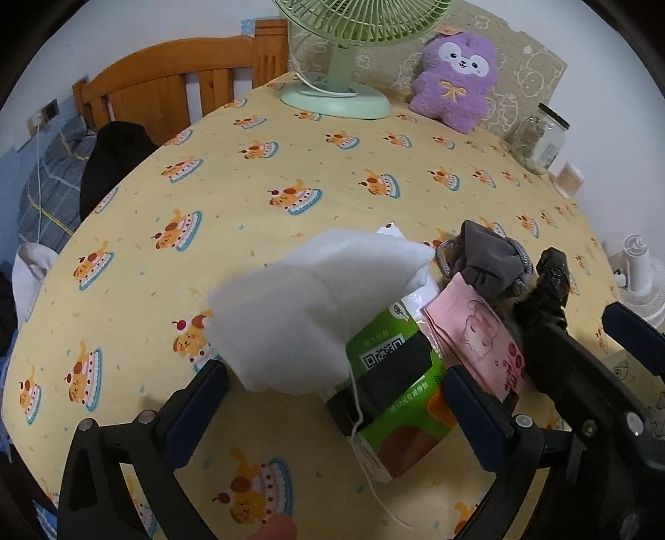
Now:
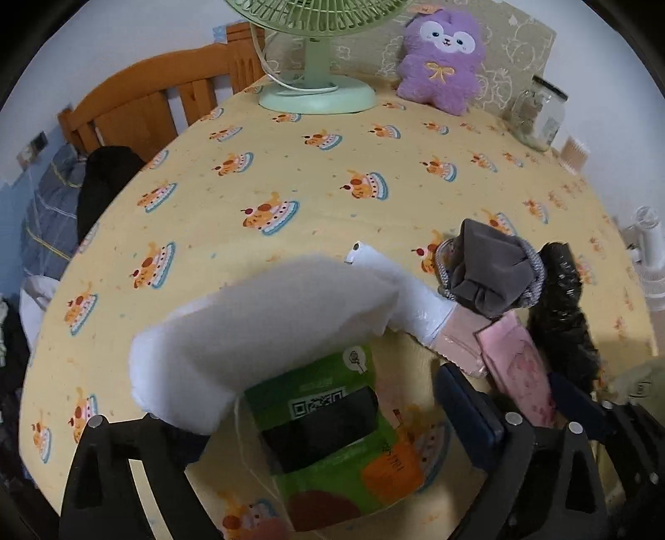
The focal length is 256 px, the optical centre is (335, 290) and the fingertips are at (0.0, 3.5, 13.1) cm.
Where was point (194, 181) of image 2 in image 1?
[220, 160]
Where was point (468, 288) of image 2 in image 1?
[470, 273]
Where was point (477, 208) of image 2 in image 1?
[475, 216]
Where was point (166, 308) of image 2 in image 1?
[192, 269]
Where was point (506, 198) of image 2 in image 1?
[502, 211]
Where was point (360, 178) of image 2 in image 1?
[376, 178]
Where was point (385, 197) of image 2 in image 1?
[398, 197]
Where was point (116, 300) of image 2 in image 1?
[136, 258]
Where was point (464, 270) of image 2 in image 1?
[465, 260]
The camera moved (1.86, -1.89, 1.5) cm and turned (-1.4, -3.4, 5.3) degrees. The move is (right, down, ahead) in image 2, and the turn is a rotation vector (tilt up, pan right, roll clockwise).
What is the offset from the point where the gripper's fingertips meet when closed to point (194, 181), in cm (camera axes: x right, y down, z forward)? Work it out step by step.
In image 1: (220, 160)
Lens distortion: too large to triangulate
Depth by eye ≈ 18.0 cm
Right of the camera ≈ -12.1 cm
Down from the camera ≈ -9.3 cm
From the fingertips = (right, down, depth) - fingertips = (-12.1, -9.3, 18.0) - (0.0, 3.5, 13.1) = (-12.1, -12.8, 4.9) cm
Is that point where the fingertips would close? no
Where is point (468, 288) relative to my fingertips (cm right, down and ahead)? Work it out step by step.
In image 1: (470, 273)
Lens distortion: too large to triangulate
Depth by eye ≈ 11.7 cm
Right of the camera ≈ 6.7 cm
Down from the camera ≈ -0.1 cm
From the fingertips = (right, down, depth) - fingertips = (6.7, -0.1, 11.7) - (0.0, 3.5, 13.1) = (6.7, -3.6, -1.4) cm
Is that point where the fingertips would close? no
